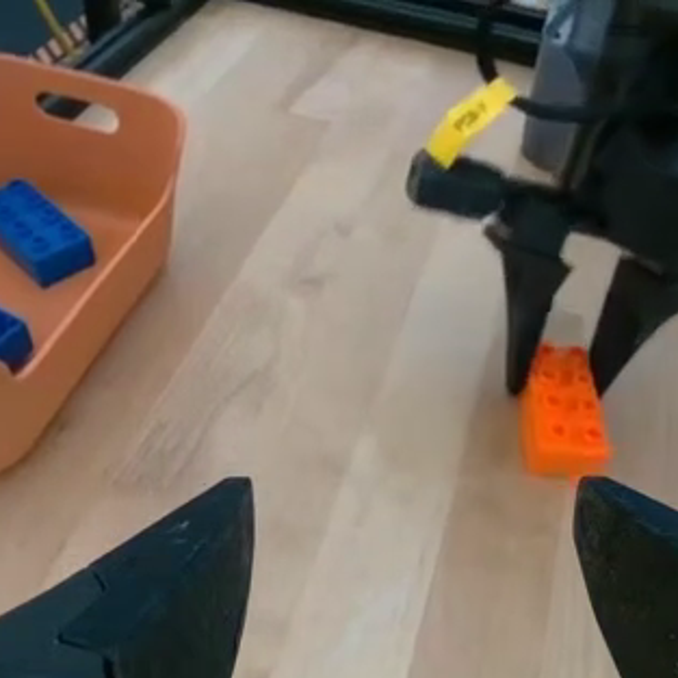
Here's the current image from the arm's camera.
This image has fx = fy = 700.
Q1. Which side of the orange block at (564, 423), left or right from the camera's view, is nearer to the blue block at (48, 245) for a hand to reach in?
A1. left

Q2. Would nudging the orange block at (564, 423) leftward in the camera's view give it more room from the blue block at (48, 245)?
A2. no

